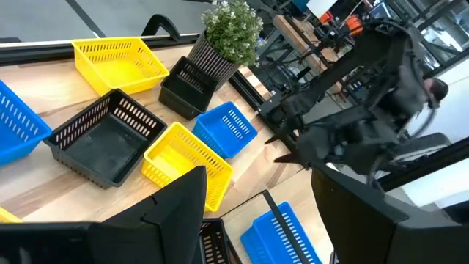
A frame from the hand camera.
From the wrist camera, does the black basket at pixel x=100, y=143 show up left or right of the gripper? Left.
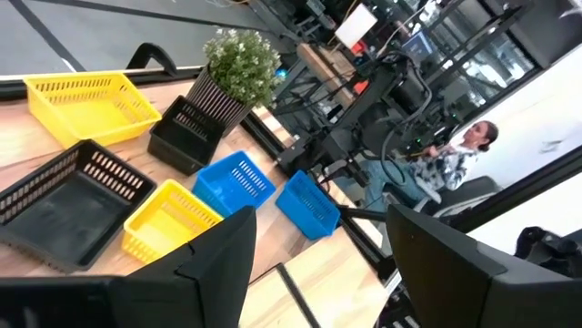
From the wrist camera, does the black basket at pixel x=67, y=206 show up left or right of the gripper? Left.
